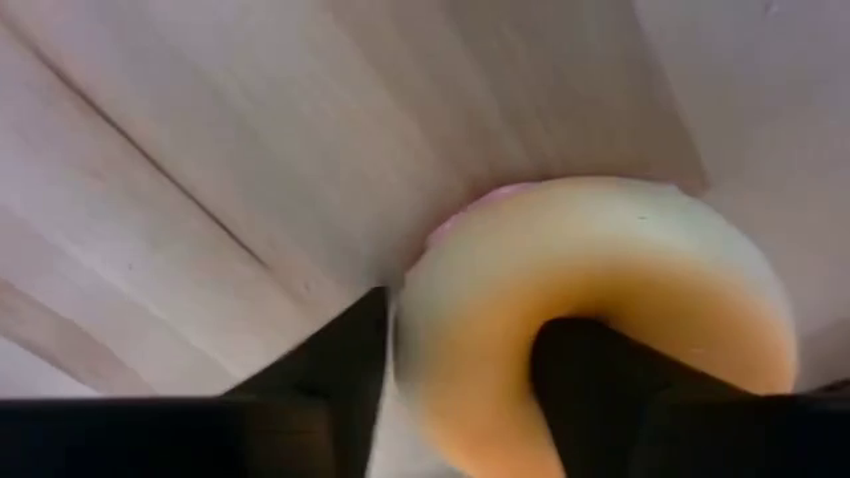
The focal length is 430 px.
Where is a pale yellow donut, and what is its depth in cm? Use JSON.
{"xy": [608, 247], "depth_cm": 7.6}
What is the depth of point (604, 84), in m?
0.080
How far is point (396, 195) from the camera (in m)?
0.094
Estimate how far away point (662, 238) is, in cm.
7.7
